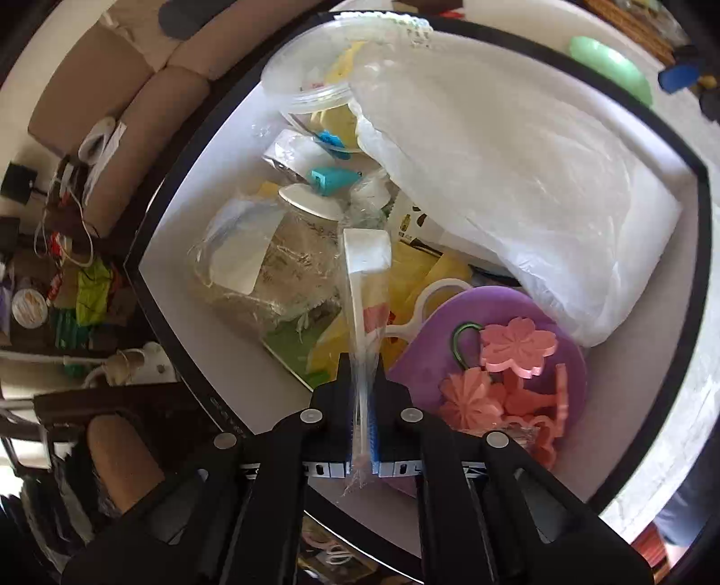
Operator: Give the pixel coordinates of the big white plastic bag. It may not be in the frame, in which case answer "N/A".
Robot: (518, 180)
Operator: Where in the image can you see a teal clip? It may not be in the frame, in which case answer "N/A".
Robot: (333, 180)
